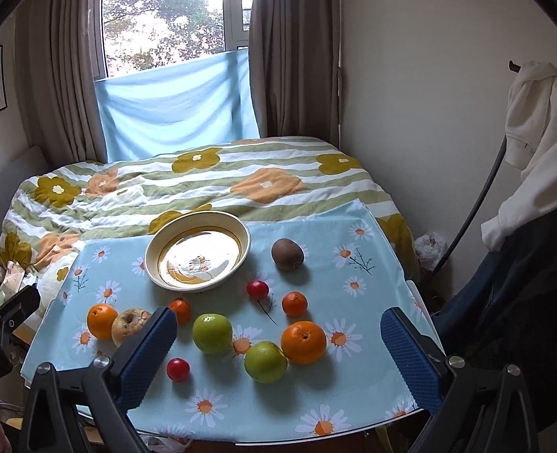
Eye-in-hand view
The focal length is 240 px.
Q1. How far does the camera sit from the daisy tablecloth located at [261, 409] (inches)? Round it. Leave out the unit.
A1. 9

Q2. From where this photo was taken, how far away is the flowered striped quilt located at [206, 177] (inches)? Round it. Leave out the unit.
A2. 41

Q3. i need the depth for the empty cream bowl located at [197, 250]
Measure in inches. Round it. Leave out the unit.
A3. 17

Q4. Is the pale apple located at [130, 325] more remote from the camera than the kiwi located at [287, 254]?
A4. No.

